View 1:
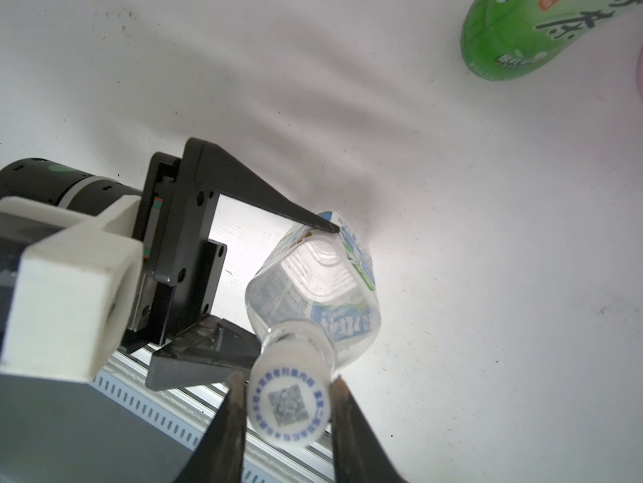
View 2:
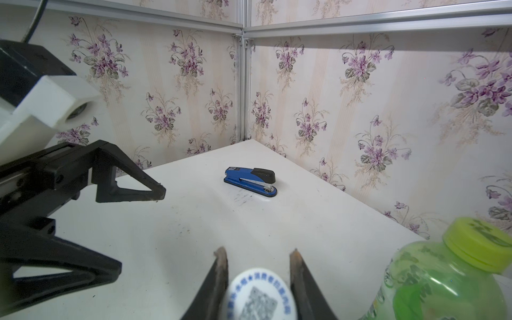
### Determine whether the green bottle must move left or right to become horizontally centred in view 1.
Left.

